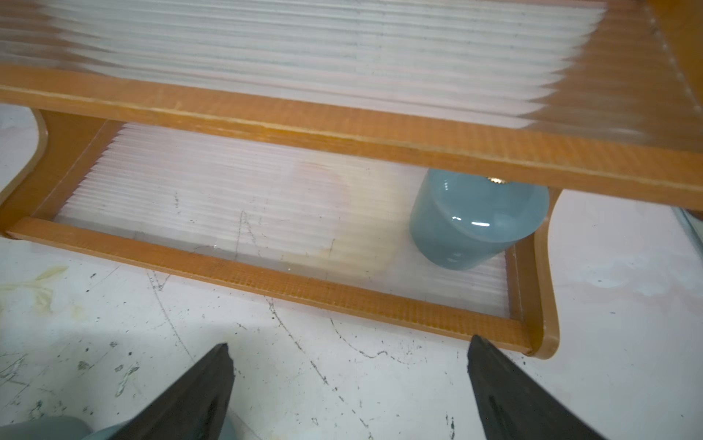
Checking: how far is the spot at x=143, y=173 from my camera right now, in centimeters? Roughly 28.5 centimeters.
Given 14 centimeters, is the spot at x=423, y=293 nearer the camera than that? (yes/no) No.
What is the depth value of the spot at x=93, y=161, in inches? Roughly 11.4 inches.
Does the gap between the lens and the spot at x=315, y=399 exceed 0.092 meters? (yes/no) Yes.
